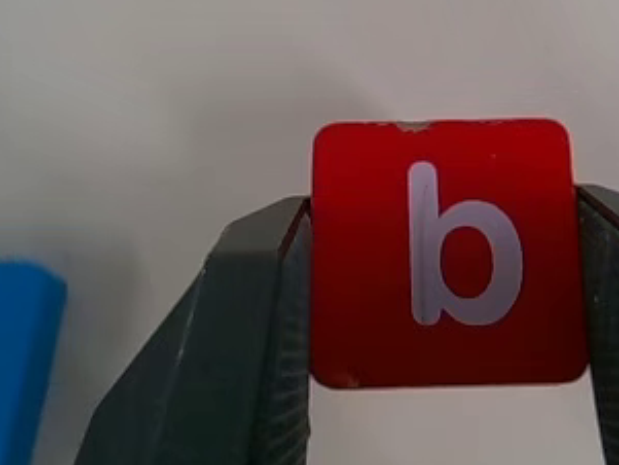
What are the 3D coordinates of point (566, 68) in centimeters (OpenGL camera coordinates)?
(4.8, 3.0, -14.4)

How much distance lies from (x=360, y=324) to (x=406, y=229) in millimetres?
12

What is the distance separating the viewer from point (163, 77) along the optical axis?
0.148 meters

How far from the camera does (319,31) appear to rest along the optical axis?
15.0 centimetres

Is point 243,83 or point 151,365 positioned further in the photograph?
point 243,83

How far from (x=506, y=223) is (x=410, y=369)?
2.0 centimetres

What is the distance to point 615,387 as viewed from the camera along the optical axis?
0.082 meters

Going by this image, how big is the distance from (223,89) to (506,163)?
0.222 ft

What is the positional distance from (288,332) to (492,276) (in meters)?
0.027

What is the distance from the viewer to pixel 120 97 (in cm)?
14.7

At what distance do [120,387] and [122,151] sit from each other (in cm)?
7.9

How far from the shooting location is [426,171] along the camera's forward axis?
0.096 metres

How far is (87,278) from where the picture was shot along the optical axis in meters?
0.139

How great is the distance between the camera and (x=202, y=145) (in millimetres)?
144

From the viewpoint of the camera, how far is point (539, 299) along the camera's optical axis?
92 mm

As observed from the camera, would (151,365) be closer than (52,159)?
Yes

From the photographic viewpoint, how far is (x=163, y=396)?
0.067 m

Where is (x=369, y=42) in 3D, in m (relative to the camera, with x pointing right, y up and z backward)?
(0.011, 0.036, -0.149)

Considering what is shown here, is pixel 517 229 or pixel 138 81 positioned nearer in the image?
pixel 517 229

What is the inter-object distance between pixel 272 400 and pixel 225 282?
14 millimetres

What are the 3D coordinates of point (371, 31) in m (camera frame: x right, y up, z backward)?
(0.012, 0.038, -0.149)
